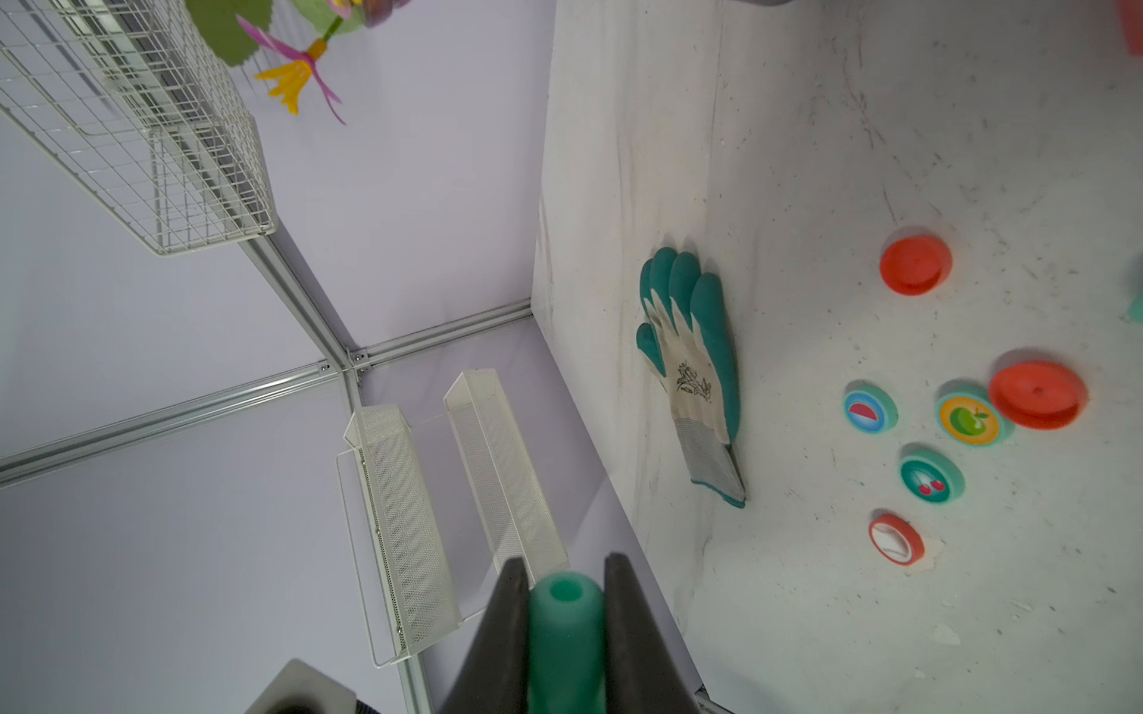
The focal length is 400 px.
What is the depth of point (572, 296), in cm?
62.8
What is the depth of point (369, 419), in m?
0.616
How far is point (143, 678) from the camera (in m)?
0.562
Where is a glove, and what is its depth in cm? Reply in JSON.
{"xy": [680, 338], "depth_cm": 36.0}
